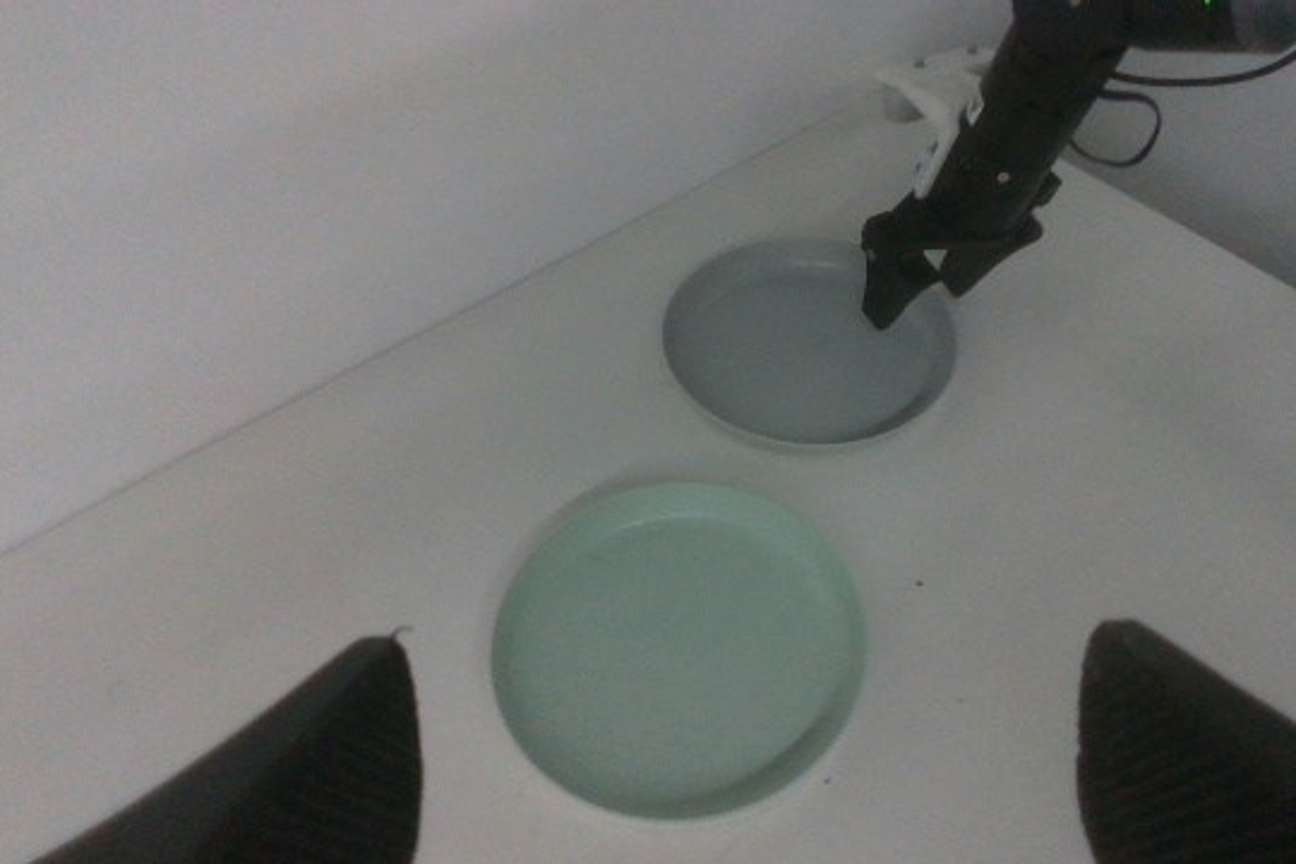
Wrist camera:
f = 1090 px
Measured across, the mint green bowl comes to 7.4 inches.
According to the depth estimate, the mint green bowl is 22.2 inches from the camera.
